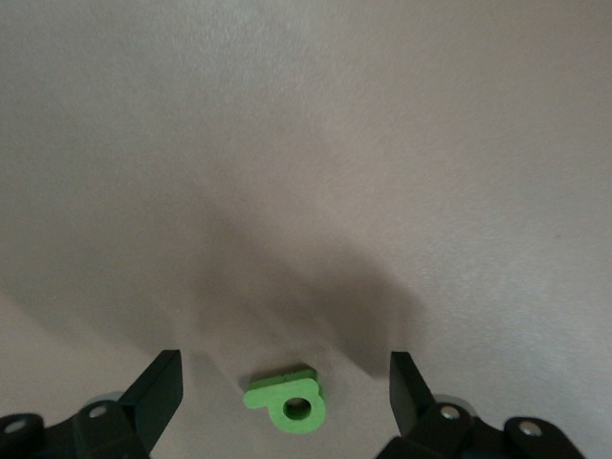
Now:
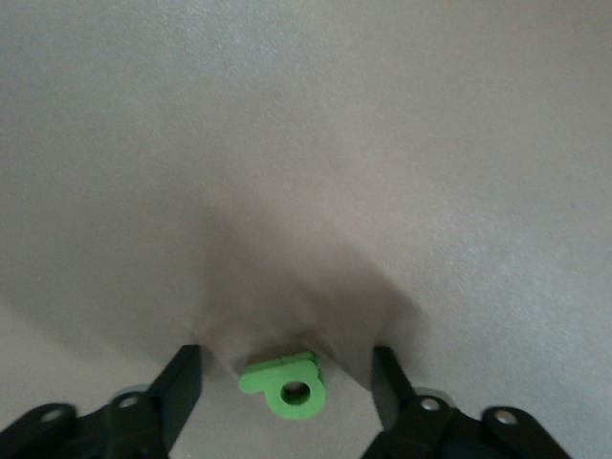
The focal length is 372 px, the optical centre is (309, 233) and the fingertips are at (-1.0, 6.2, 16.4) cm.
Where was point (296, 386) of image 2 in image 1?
[298, 401]
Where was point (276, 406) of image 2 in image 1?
[279, 421]
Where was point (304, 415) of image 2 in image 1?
[305, 429]
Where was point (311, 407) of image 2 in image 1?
[312, 422]
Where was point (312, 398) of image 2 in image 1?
[313, 413]
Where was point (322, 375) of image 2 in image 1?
[323, 391]
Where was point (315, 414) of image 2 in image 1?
[315, 428]
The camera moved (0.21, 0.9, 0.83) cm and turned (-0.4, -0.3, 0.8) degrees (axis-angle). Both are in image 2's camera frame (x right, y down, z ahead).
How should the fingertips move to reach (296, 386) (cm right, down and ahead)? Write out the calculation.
Same point in image 1: (298, 401)
Lens distortion: small, but the parallax is too slight for a reliable depth
Depth: about 15.1 cm
Right of the camera = (x - centre x) * depth / focal length = (296 - 309) * 15.1 / 372 = -0.5 cm
Down from the camera = (y - centre y) * depth / focal length = (386 - 233) * 15.1 / 372 = 6.2 cm
Offset = (right, down, depth) - fingertips = (-0.5, 6.2, 15.1) - (-1.0, 6.2, 16.4) = (0.5, 0.0, -1.3) cm
Between the fingers? yes
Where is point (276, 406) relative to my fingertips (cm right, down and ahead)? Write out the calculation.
Same point in image 1: (279, 421)
Lens distortion: small
Corrected for the turn = (279, 421) rotated by (0.4, 0.3, -0.8) degrees = (284, 418)
Parallax in y = 418 - 406 = 12 px
Pixels from centre = 418 - 233 = 185 px
Depth = (focal length * move down - pixels from centre * move ahead) / parallax = (372 * 0.9 - 185 * 0.83) / 12 = (334.8 - 153.55) / 12 = 181.25 / 12 = 15.1 cm
Right of the camera = (x - centre x) * depth / focal length = (276 - 309) * 15.1 / 372 = -1.3 cm
Down from the camera = (y - centre y) * depth / focal length = (406 - 233) * 15.1 / 372 = 7.0 cm
Offset = (right, down, depth) - fingertips = (-1.3, 7.0, 15.1) - (-1.0, 6.2, 16.4) = (-0.3, 0.8, -1.3) cm
Between the fingers? yes
